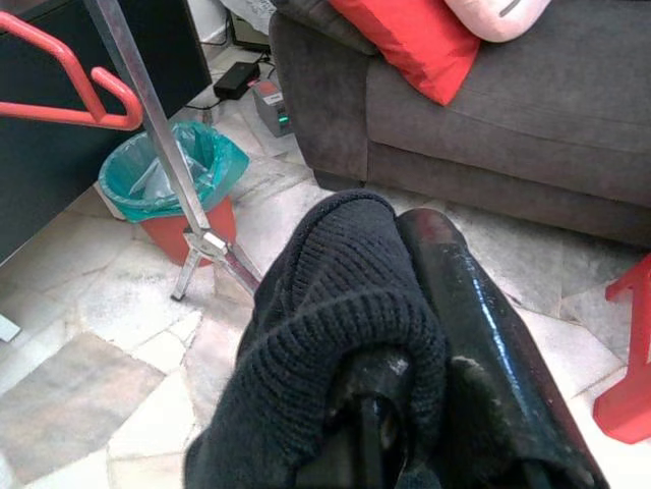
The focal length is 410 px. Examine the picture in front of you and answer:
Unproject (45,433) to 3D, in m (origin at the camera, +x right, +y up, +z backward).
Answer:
(-0.541, -0.375, -0.788)

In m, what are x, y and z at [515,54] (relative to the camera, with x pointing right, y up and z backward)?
(0.322, 0.314, -0.713)

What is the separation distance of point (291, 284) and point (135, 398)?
34.99 inches

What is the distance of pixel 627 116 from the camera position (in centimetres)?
67.9

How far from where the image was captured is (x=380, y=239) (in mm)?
70

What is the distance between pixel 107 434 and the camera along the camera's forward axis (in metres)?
0.778

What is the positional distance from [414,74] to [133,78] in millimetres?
478

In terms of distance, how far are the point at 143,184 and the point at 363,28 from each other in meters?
0.554

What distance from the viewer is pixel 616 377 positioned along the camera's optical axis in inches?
30.64

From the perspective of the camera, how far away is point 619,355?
0.805 m

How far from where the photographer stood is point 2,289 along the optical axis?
101.1 cm

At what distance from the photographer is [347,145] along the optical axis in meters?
0.972

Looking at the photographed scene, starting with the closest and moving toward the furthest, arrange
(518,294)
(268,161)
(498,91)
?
(498,91) → (518,294) → (268,161)

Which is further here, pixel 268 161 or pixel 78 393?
pixel 268 161

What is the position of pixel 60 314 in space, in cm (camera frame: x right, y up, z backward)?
(-62.1, -17.8, -95.4)

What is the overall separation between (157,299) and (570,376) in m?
0.885

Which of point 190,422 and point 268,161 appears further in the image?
point 268,161

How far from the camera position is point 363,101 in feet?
2.819

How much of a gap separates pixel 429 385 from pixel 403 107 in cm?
80.0

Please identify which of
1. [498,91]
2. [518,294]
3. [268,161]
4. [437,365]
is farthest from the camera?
[268,161]

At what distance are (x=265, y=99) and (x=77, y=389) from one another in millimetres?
917

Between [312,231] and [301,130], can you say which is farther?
[301,130]

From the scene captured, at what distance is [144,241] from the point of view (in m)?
1.079
